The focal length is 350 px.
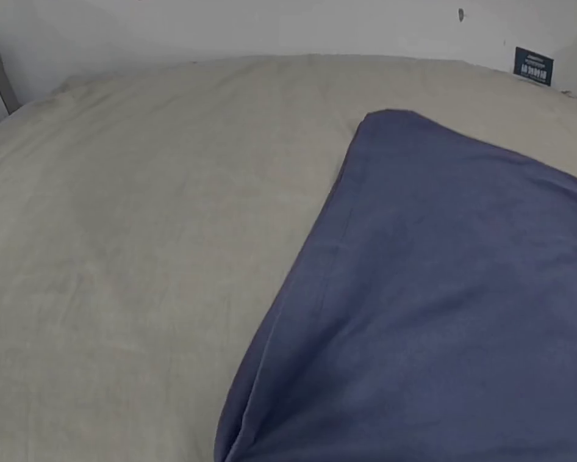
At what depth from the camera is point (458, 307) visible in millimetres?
219

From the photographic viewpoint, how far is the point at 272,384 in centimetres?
17.3

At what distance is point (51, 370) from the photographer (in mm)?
178

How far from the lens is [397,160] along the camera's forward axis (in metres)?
0.362

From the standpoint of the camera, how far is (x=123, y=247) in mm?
274

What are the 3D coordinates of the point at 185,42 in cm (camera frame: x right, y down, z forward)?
(-29.7, -63.6, 101.8)

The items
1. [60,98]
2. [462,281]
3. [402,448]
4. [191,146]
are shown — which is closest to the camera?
[402,448]

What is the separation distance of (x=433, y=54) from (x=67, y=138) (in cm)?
108.4

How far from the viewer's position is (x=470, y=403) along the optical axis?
0.169 m

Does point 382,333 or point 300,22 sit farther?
point 300,22

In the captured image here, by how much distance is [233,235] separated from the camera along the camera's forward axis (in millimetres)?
280

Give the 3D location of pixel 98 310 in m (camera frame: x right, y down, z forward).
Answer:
(-0.137, 0.053, 0.219)

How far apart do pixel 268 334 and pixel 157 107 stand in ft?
1.695

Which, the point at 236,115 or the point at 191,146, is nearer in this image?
the point at 191,146

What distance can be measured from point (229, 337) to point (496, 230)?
0.247m

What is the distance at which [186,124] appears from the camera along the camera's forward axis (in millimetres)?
482

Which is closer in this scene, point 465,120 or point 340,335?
point 340,335

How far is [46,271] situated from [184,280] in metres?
0.138

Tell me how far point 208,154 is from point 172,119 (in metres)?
0.163

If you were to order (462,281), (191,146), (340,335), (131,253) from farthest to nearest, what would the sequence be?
(191,146) → (131,253) → (462,281) → (340,335)

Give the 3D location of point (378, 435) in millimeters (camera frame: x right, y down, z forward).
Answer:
(51, 102, 155)

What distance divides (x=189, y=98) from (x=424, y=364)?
575mm

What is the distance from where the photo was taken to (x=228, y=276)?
0.799 ft
